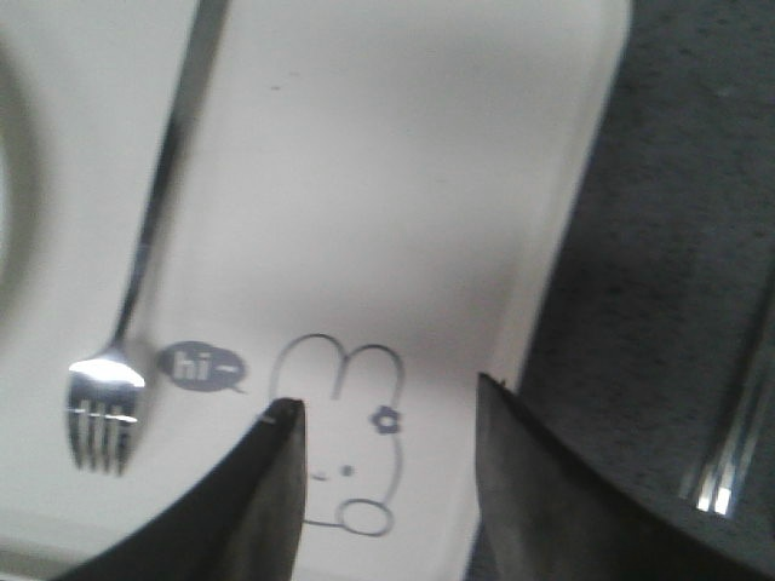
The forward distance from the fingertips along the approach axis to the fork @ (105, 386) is 8 cm.
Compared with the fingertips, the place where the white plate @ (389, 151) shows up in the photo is higher.
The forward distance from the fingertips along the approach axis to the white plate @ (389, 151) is 12 cm.
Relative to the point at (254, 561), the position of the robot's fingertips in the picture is higher.
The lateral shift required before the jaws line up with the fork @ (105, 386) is 10 cm left.
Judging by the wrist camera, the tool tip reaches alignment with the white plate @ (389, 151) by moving up.
